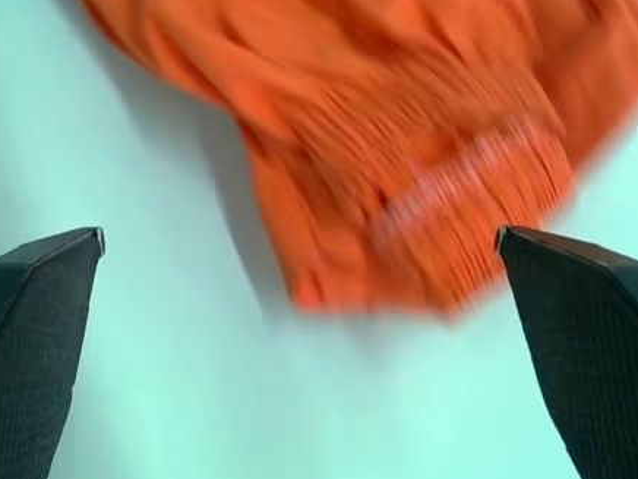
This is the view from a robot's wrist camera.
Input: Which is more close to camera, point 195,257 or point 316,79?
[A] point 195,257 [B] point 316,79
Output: B
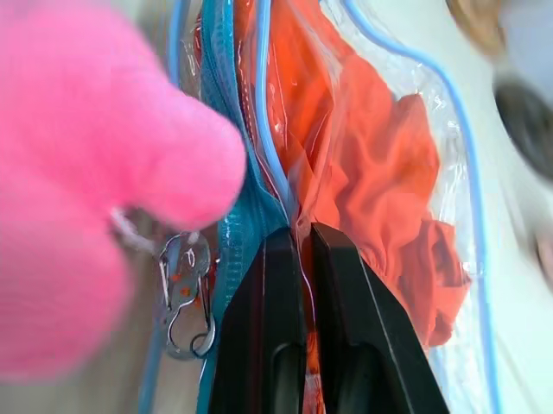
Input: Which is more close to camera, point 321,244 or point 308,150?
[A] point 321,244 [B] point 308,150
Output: A
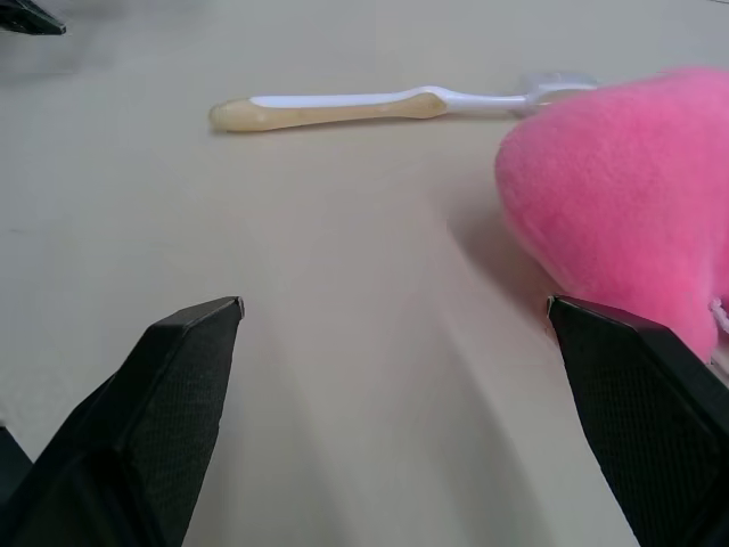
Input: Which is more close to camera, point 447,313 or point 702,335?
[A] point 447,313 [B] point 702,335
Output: B
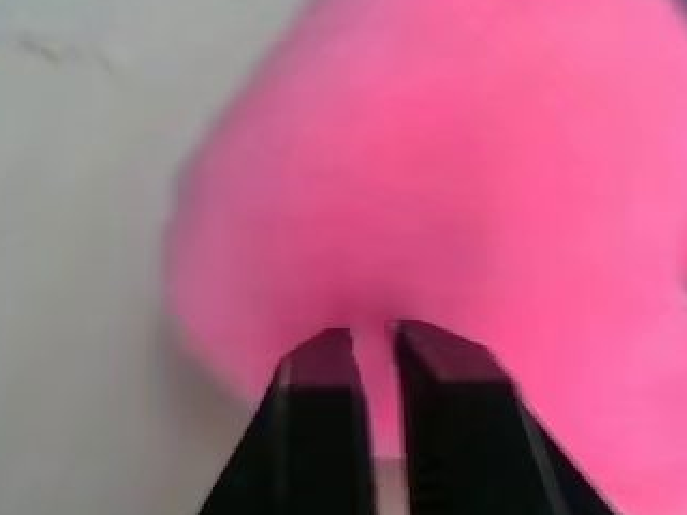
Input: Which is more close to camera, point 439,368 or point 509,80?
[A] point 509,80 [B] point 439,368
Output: B
